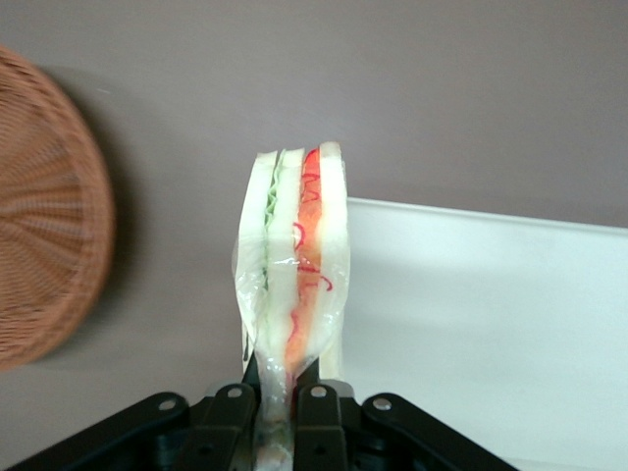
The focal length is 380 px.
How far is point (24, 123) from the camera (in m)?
0.343
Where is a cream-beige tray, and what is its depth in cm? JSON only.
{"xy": [491, 324], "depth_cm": 36.8}
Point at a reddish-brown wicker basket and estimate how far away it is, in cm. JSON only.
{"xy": [44, 206], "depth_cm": 35.2}
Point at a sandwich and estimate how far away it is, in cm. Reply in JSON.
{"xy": [294, 255], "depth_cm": 16.1}
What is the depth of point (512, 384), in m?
0.375
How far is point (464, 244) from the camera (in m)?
0.360
